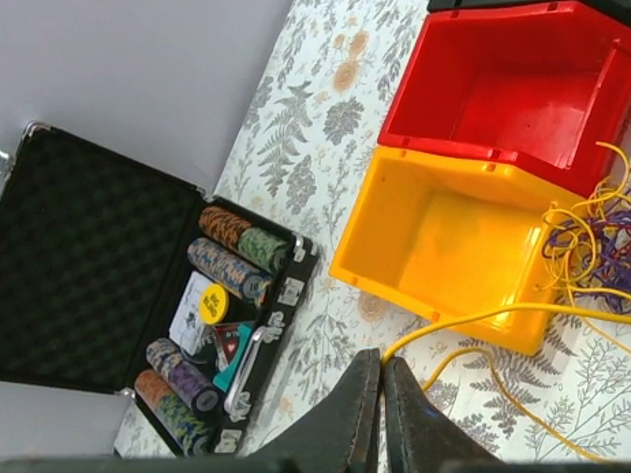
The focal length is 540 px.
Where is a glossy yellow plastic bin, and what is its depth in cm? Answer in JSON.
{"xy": [443, 239], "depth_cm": 49.0}
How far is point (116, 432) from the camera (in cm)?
80.0
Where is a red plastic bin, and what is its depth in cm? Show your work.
Pixel: (522, 86)
Opposite edges: (412, 56), (628, 111)
Apparent span = √((628 − 412)² + (111 − 56)²) = 223 px
Real span ≈ 18.3 cm
Distance = focal length × real span / apparent span = 540 × 18.3 / 223 = 44.3 cm
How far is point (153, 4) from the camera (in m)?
0.634
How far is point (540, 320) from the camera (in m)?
0.387
